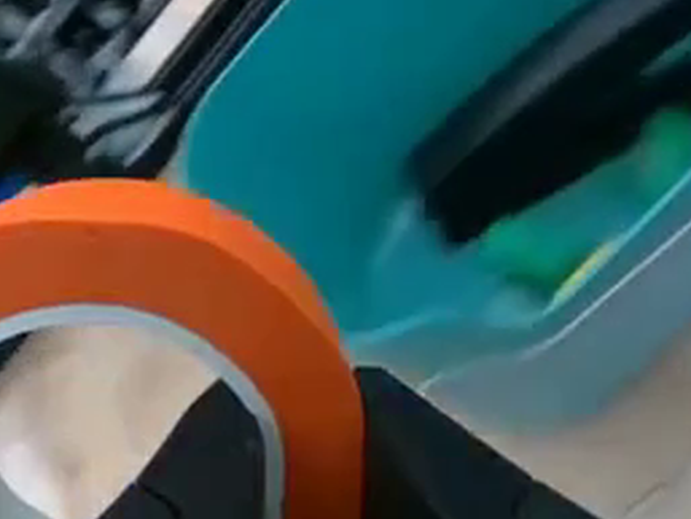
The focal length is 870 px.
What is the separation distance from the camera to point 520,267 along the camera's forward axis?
1.199ft

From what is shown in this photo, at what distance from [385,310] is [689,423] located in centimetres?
14.5

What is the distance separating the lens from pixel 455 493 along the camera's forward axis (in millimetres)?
74

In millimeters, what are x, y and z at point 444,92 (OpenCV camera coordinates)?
(45, -80, 426)

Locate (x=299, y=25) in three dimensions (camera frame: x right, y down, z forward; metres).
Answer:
(-0.022, -0.104, 0.387)

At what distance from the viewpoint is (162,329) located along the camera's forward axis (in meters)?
0.088

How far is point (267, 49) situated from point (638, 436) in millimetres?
216

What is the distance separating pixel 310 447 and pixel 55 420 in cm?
50.0

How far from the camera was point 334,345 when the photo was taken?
9.1cm

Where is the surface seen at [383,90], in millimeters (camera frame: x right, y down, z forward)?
(16, -79, 413)

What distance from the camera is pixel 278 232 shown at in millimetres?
386

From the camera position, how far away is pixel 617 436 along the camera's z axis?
32.9cm

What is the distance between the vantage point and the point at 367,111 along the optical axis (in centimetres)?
41.4

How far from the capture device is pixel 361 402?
93 mm

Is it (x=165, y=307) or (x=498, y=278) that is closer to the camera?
(x=165, y=307)

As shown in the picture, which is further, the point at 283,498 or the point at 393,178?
the point at 393,178

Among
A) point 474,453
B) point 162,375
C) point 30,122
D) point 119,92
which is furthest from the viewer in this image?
point 119,92

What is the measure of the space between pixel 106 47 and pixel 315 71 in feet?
6.235

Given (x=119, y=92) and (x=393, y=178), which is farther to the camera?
(x=119, y=92)

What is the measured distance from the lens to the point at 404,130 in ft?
1.394

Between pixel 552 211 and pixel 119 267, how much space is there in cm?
32.3

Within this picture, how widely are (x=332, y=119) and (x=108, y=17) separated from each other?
1.888 m

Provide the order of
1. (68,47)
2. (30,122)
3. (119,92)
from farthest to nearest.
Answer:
(68,47)
(119,92)
(30,122)
